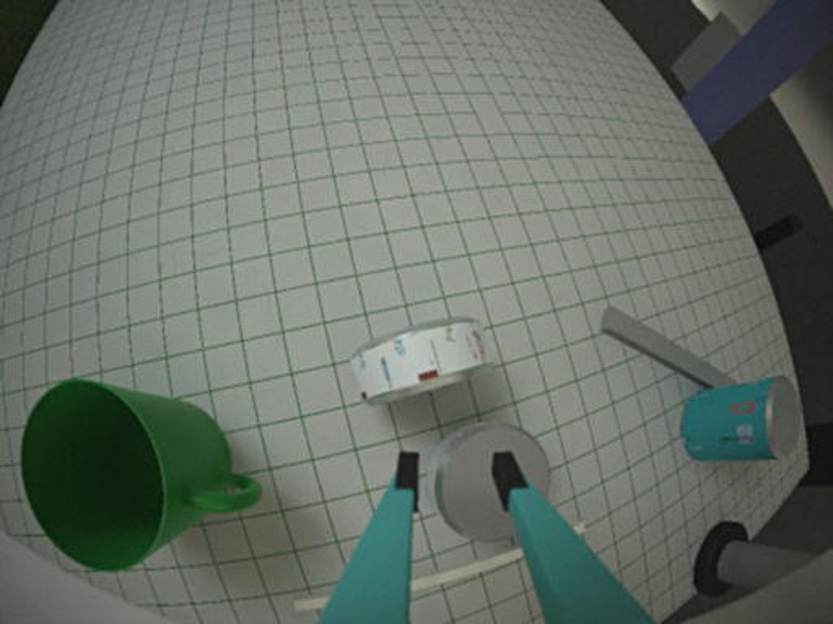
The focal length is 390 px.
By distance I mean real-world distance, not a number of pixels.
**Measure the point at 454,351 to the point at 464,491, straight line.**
9.9 centimetres

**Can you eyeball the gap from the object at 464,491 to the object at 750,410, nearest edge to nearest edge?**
17.3 centimetres

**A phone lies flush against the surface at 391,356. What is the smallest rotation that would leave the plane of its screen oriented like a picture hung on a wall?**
56°

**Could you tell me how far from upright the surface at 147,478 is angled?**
90°

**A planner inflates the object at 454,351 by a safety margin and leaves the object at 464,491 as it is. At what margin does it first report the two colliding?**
3.2 centimetres

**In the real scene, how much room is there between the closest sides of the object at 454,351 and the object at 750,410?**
23.1 centimetres

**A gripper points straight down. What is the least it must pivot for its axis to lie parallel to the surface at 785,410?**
90°

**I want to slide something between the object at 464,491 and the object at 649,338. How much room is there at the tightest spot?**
12.5 centimetres

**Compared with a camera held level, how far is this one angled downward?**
71°

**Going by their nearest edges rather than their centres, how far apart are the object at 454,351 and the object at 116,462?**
7.9 centimetres

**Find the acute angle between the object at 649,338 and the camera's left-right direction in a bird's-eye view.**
22°

